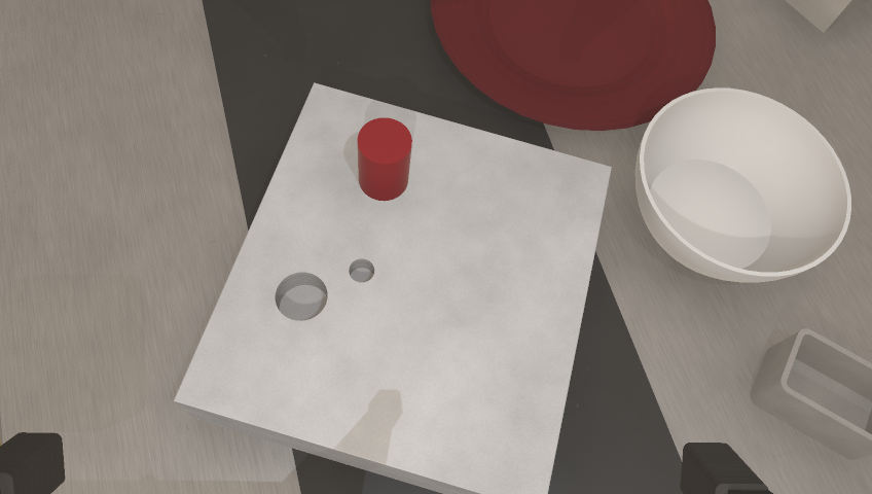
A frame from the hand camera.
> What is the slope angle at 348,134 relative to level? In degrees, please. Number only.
0
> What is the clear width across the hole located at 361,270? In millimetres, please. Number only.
14
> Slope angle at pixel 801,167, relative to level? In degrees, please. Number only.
69
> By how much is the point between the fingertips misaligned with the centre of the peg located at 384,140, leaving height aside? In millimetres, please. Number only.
193
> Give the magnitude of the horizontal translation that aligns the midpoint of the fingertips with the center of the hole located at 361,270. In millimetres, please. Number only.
134
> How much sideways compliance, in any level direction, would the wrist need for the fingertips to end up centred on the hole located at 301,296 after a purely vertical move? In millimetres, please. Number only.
125
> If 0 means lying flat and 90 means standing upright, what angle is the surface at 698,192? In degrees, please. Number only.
0
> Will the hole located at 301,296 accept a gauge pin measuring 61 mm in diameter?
no
